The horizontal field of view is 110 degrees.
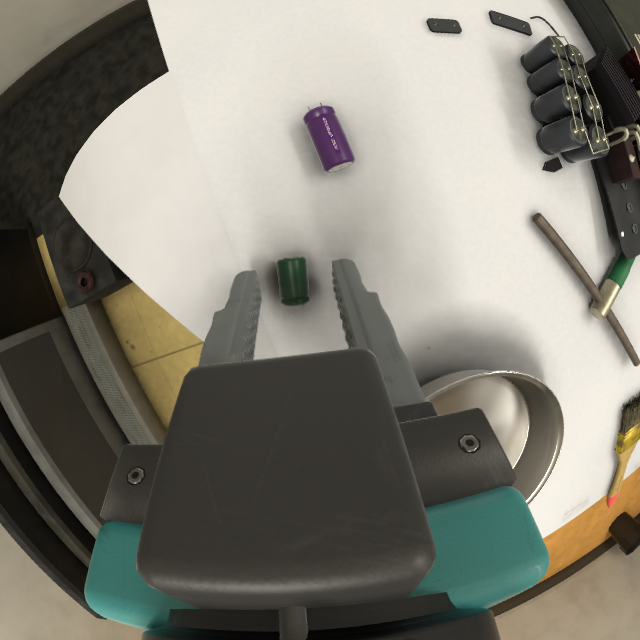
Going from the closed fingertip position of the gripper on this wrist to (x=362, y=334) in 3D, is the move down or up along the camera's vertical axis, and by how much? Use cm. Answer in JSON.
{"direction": "down", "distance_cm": 2.5}

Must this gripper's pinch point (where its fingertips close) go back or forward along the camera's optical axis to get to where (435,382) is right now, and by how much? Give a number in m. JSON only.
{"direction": "forward", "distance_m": 0.019}

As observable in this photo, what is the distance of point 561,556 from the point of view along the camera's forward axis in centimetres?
140.8

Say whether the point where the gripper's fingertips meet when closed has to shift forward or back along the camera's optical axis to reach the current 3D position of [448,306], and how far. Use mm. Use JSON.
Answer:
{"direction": "forward", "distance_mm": 28}

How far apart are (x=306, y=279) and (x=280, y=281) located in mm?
14

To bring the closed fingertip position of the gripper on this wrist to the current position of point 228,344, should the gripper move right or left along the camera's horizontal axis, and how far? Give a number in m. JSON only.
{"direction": "left", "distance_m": 0.019}

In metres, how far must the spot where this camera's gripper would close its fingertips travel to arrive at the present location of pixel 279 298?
0.026

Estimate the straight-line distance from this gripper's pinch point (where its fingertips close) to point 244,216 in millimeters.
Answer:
50

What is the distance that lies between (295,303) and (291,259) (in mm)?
23

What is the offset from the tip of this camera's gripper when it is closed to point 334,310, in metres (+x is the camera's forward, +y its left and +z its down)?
(0.025, -0.021, 0.015)

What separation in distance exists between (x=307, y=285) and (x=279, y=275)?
1.6 centimetres

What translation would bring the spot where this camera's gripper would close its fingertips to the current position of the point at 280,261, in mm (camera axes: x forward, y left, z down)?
(4, 8, -10)

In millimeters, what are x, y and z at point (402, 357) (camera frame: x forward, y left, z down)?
(96, -24, 11)

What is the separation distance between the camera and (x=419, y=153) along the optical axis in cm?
17.3

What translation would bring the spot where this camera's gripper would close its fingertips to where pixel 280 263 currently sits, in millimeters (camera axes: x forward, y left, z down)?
(4, 8, -9)

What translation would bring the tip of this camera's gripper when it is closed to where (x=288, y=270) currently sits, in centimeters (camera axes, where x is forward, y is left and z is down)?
(0.3, 0.4, -0.5)

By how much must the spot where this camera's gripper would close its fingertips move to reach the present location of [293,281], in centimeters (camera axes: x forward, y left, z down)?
(0.4, 0.1, 0.1)

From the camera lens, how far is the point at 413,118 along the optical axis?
16.8 cm

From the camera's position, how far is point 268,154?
170 mm

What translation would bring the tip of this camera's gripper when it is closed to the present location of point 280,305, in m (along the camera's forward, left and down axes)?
(0.023, 0.010, 0.012)
